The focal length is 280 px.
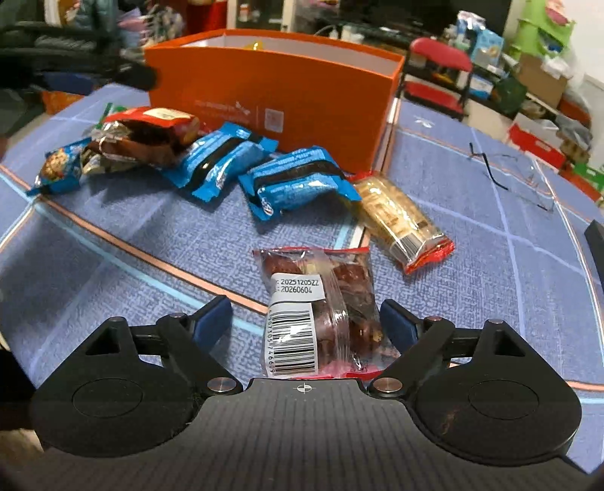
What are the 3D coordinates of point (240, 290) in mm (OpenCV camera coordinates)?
(-43, 33, 172)

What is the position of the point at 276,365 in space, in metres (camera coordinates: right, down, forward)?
(-0.014, 0.054, 0.110)

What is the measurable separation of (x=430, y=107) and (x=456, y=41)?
23.42 inches

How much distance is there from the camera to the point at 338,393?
0.170 feet

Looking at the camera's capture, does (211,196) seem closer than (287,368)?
No

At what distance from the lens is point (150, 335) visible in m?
0.080

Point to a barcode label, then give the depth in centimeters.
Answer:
[293,340], 11.6 centimeters

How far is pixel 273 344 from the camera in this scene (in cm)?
11.3

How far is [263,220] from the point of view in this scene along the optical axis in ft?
0.651

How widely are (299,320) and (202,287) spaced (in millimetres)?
78

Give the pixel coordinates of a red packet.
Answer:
[151, 128]

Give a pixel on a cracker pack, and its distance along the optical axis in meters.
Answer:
(400,219), 0.203 meters

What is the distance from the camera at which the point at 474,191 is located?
288mm

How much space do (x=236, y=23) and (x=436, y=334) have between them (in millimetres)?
2065

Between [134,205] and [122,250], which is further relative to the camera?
[134,205]

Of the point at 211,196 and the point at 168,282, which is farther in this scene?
the point at 211,196

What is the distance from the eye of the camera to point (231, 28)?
57.68 inches

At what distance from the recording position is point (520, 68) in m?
1.036

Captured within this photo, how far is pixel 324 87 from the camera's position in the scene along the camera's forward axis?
0.216 metres

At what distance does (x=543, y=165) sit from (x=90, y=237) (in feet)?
2.384
